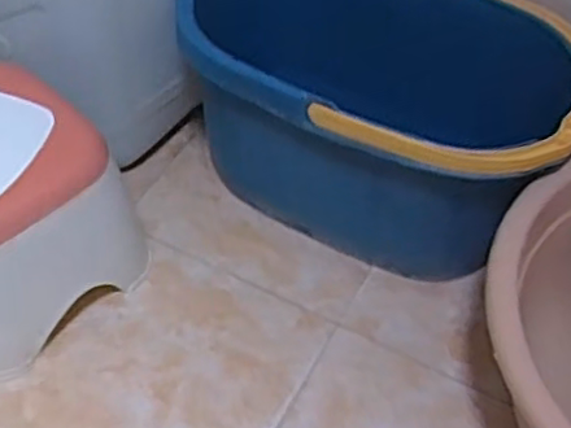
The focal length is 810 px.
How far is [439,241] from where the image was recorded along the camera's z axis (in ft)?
2.825

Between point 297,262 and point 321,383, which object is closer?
point 321,383

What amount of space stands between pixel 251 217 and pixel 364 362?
23.4cm

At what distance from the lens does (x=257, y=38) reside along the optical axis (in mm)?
887

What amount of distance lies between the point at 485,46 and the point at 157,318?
0.456 meters

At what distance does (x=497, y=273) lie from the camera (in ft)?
2.369

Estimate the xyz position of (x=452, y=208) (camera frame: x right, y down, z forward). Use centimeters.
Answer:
(16.2, -0.5, 81.0)

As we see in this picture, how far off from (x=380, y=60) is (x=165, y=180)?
0.328 m

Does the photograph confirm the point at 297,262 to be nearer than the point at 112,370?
No

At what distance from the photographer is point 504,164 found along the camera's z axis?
0.748 metres

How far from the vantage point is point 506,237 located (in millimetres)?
748

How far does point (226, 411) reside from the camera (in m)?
0.829

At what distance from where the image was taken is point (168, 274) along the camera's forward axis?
935mm

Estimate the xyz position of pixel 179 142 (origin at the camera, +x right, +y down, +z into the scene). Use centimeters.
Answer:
(-14.2, -9.6, 108.1)

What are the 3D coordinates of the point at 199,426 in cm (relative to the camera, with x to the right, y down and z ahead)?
(-8.8, 21.7, 81.5)

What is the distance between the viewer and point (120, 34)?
34.23 inches

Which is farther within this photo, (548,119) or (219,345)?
(219,345)

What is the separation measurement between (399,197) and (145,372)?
326mm

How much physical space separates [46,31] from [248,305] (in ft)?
1.219

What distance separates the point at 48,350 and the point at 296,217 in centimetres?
32.6

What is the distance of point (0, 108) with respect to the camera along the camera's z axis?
81.7cm
